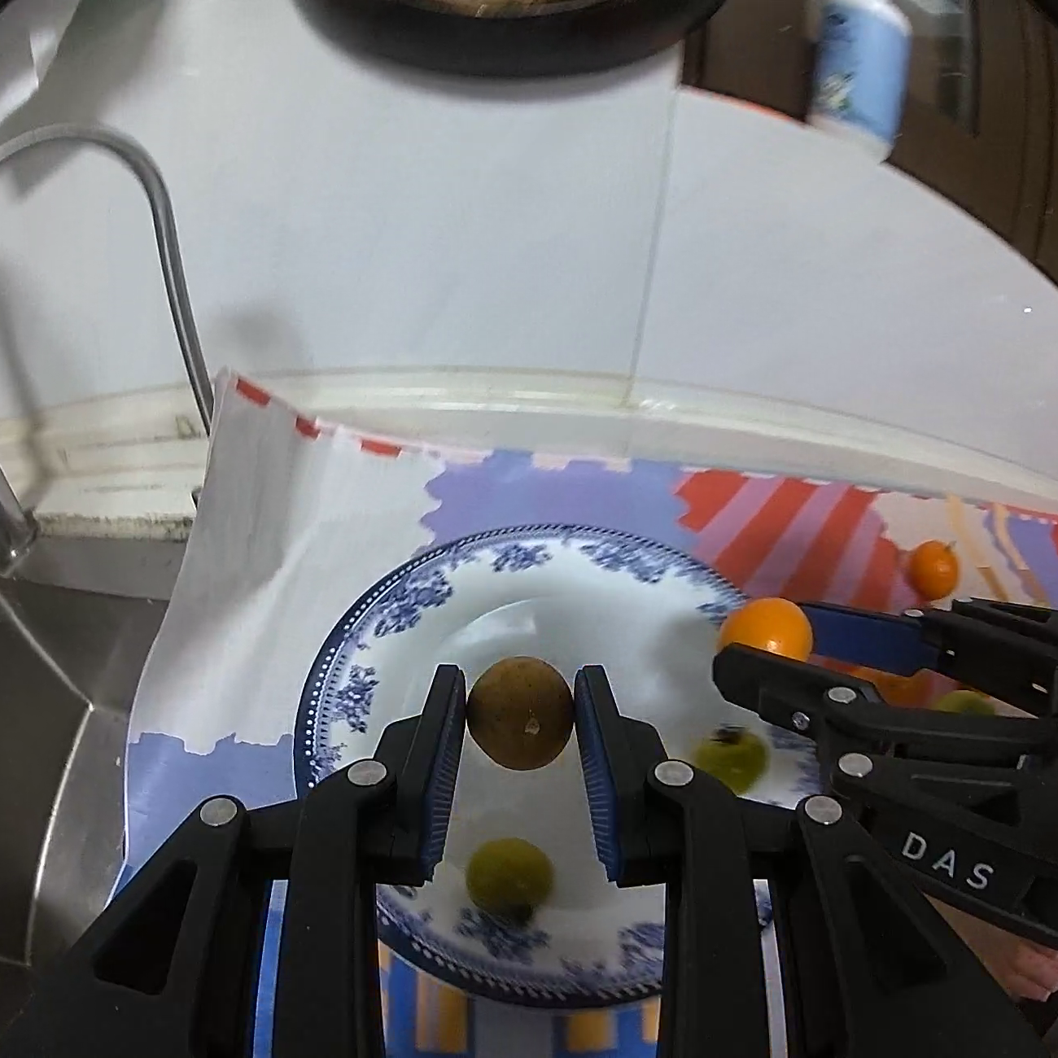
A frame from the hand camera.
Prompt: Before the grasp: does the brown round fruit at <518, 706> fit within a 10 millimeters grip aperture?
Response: no

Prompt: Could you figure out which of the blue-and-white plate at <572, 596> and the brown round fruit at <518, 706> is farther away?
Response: the blue-and-white plate

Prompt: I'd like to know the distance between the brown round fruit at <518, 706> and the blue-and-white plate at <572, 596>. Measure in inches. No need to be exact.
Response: 5 inches

